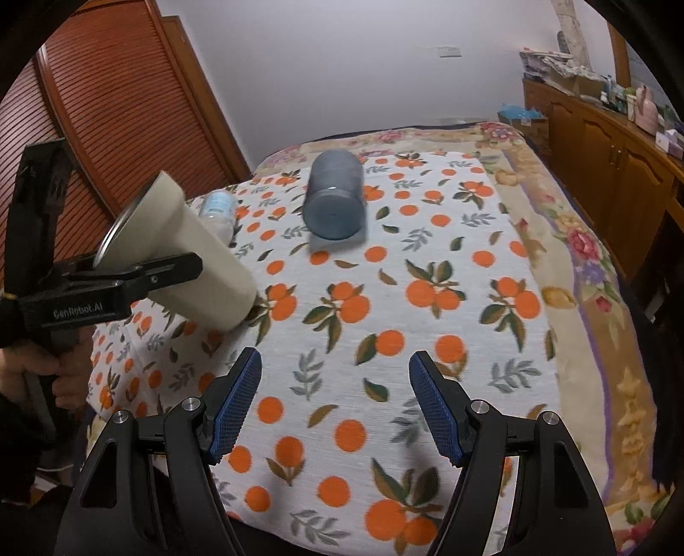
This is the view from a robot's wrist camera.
Q1. Which is more close to camera, the cup at x=213, y=282 or the blue tumbler at x=336, y=201?
A1. cup

Q2. What's the camera depth reading for the point at x=216, y=160 in millimetres? Digits only.
A2. 1211

Q3. If I'm looking through this camera, how far away is the cloth at x=385, y=321 in millimetres? Digits only.
A3. 194

Q4. What distance separates the point at x=277, y=113 from the camera in millimetres? Digits only.
A4. 1905

Q5. Depth-wise, the point at x=191, y=152 or the point at x=513, y=92: which comes first?
A5. point at x=191, y=152

Q6. Along the viewing direction, how far away is the point at x=355, y=240 in millimetres? Digits only.
A6. 266

Q7. Is the point at x=278, y=455 more distant from the camera than 100 millimetres? Yes or no?
A7. yes

